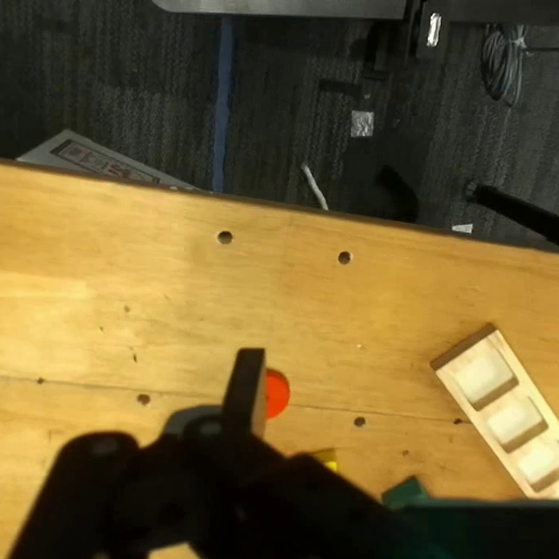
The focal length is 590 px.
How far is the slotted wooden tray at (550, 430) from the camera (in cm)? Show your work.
Actual size ~ 5.4 cm
Edges: (494, 453), (553, 413)
Apparent size = sqrt((553 - 494)**2 + (453 - 413)**2) = 71 px
Depth = focal length * actual size / apparent size = 590 * 5.4 / 71 = 44.9 cm
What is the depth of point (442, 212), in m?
1.351
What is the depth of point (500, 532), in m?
0.090
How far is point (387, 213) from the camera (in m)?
1.333
